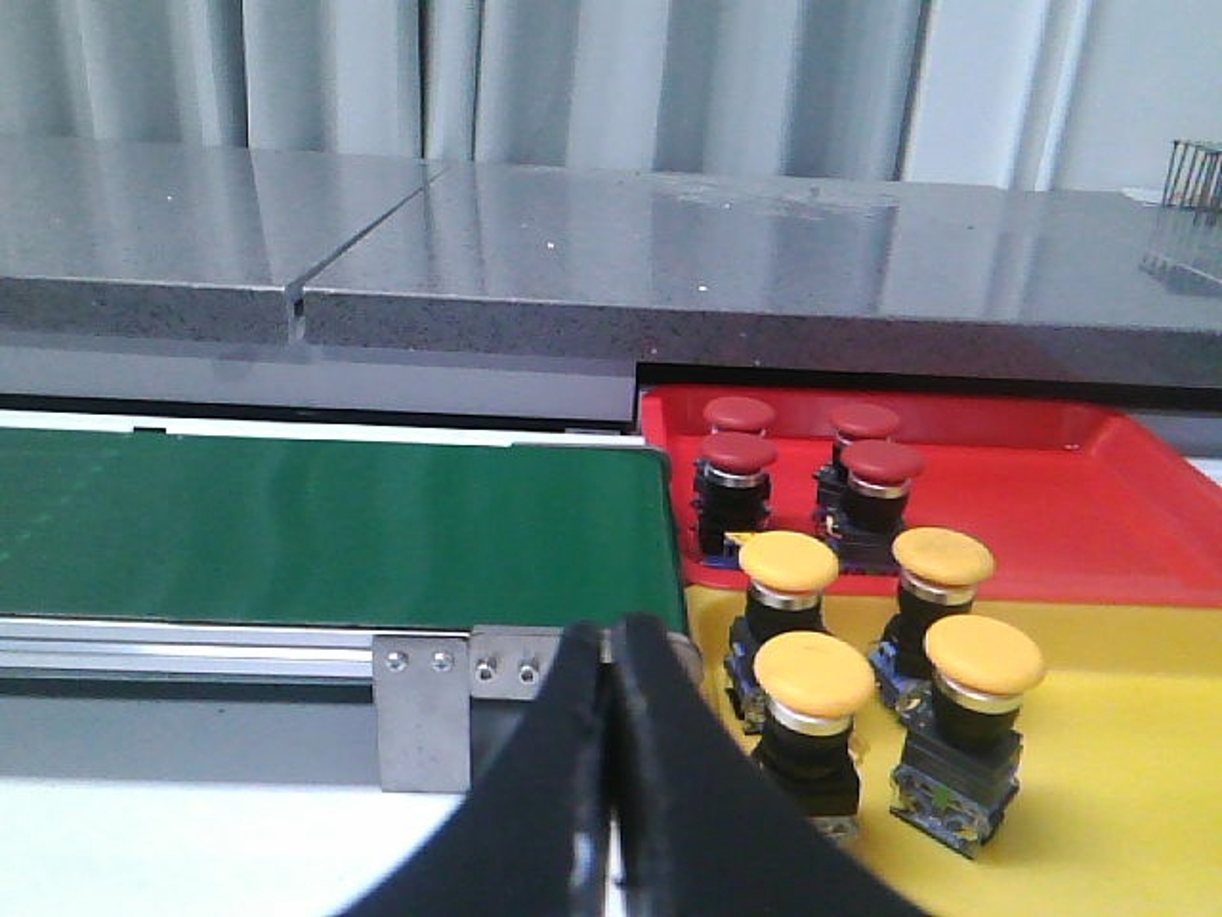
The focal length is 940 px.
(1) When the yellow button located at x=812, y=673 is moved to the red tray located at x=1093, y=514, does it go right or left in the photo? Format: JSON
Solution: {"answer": "right"}
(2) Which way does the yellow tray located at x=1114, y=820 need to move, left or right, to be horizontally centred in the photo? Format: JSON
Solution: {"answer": "left"}
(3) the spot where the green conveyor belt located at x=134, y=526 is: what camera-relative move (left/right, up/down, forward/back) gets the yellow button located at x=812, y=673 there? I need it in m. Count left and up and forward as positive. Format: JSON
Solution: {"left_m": 0.255, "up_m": 0.040, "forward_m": 0.076}
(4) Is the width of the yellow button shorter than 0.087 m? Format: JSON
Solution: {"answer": true}
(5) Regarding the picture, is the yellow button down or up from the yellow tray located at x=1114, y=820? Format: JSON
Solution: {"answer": "up"}
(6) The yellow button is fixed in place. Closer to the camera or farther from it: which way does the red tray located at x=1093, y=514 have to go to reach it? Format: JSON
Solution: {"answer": "closer"}
